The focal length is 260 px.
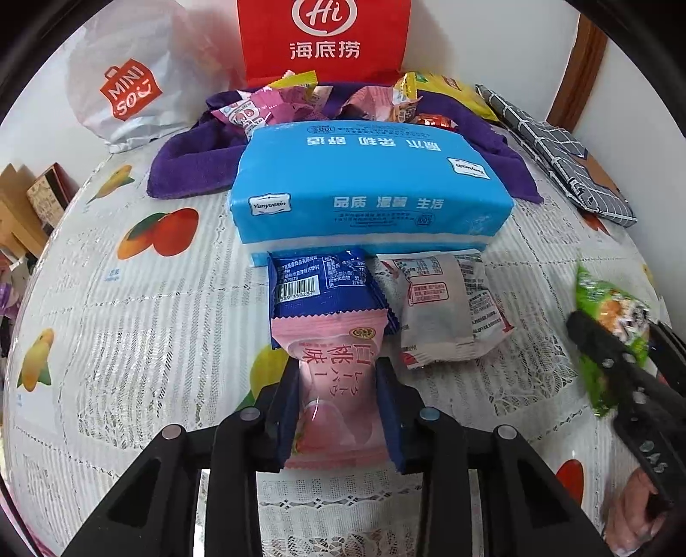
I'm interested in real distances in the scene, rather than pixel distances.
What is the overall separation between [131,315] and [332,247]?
14.0cm

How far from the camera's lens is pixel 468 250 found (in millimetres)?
151

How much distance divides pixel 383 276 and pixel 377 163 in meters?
0.07

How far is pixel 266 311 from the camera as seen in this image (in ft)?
0.46

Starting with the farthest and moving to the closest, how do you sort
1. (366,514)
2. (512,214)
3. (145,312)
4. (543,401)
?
(512,214) > (145,312) > (543,401) > (366,514)

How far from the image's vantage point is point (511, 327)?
0.12m

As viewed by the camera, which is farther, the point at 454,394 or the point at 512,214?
the point at 512,214

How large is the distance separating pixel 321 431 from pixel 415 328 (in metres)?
0.07

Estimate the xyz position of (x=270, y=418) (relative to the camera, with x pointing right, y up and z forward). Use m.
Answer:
(-0.021, -0.038, 0.074)

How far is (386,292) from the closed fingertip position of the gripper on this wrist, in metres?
0.05

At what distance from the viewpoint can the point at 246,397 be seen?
11.5 centimetres

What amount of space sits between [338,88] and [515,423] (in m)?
0.40

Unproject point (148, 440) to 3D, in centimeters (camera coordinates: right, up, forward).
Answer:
(-10.0, -7.6, 9.7)

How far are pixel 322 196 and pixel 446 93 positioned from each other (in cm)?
38.1

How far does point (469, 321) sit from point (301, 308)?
0.281 feet

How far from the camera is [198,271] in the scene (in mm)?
155

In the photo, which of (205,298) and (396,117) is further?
(396,117)

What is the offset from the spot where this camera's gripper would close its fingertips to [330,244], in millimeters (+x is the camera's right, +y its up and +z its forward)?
(-4, 63, 9)

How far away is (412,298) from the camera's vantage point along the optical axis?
0.13m

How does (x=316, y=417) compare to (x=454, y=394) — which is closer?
(x=316, y=417)

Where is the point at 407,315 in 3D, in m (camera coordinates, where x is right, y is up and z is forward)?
(0.034, -0.009, 0.126)

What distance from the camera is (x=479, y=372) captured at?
0.402 ft

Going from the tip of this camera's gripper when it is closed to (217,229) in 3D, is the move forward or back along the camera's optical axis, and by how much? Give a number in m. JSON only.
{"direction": "forward", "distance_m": 0.042}

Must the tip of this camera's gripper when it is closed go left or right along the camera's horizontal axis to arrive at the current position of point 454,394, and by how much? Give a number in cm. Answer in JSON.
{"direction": "right", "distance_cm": 5.8}

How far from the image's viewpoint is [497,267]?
16.3cm

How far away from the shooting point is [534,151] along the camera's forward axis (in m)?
0.27

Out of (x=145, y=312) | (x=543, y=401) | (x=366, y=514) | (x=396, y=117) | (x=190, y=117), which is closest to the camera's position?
(x=366, y=514)
